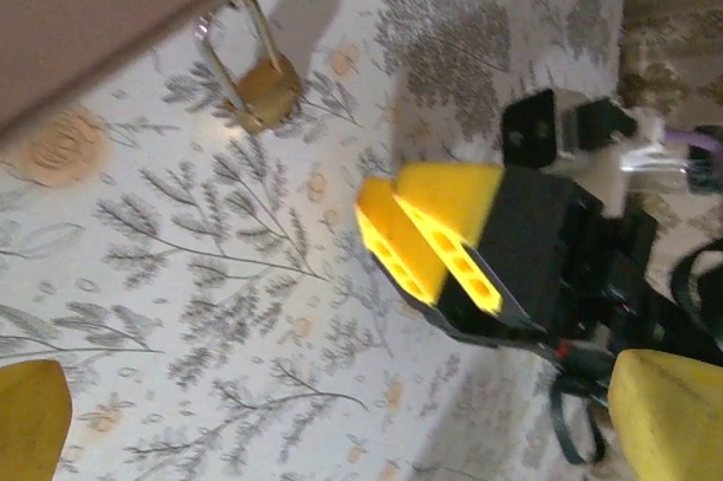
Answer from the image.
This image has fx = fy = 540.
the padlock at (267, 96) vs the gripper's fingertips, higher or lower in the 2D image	Higher.
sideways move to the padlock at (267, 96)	Left: 2.7 cm.
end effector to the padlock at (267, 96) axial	14.2 cm.
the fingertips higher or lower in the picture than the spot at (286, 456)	Higher.
